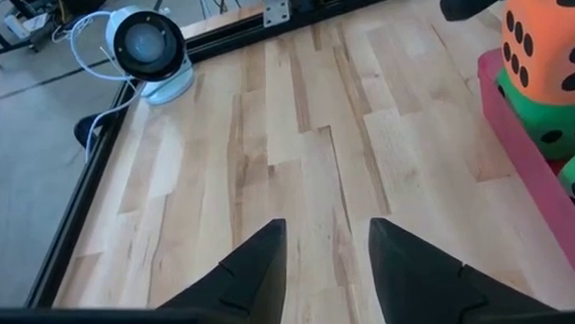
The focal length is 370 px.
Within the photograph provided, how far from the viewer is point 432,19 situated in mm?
561

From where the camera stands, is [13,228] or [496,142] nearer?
[496,142]

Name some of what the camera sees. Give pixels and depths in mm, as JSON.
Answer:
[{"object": "green die", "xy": [548, 113], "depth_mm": 277}]

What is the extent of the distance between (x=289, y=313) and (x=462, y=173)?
0.725 feet

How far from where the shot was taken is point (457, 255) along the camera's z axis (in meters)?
0.317

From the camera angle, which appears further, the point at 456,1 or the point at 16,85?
the point at 16,85

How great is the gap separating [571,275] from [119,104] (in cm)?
67.0

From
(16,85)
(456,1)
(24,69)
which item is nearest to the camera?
(456,1)

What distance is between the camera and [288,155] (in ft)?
1.536

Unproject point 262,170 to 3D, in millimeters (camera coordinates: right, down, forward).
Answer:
(-32, 11, 466)

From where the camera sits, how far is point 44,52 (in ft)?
12.642

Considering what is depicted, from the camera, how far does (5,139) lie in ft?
9.323

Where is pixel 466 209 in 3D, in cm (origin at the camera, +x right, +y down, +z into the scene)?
(17.1, 4.5, 34.3)

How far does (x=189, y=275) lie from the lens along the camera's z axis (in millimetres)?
396

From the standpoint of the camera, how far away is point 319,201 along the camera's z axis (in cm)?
40.6

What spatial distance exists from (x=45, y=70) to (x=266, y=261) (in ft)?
13.859

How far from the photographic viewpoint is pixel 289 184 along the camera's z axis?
1.433ft

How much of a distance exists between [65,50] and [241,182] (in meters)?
4.046
